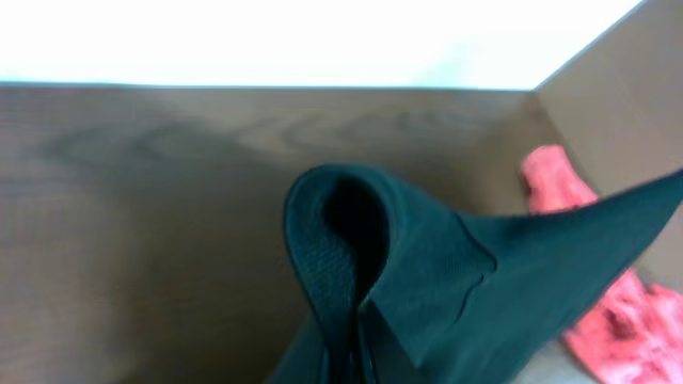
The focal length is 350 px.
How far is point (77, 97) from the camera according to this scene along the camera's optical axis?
0.434 metres

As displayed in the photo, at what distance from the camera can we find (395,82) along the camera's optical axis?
2.293 ft

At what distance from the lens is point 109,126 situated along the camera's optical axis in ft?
1.427

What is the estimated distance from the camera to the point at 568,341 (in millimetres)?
592

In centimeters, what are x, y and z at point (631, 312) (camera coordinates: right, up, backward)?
(55.3, -23.1, -66.1)

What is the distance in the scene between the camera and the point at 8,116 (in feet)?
1.285

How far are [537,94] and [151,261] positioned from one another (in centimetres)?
101.6

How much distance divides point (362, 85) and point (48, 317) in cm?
56.5

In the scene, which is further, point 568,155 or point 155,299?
point 568,155

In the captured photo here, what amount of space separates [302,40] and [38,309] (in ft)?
1.461

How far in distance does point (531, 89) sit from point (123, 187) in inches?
39.39

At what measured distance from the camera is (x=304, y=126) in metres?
0.569

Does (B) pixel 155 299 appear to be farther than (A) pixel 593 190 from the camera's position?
No

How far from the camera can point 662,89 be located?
0.732m

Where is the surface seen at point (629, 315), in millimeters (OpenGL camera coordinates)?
(536, -232, -646)

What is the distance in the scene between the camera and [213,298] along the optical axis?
396mm

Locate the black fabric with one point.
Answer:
(428,278)

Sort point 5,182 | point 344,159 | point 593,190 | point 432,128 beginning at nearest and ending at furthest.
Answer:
point 5,182 → point 344,159 → point 432,128 → point 593,190
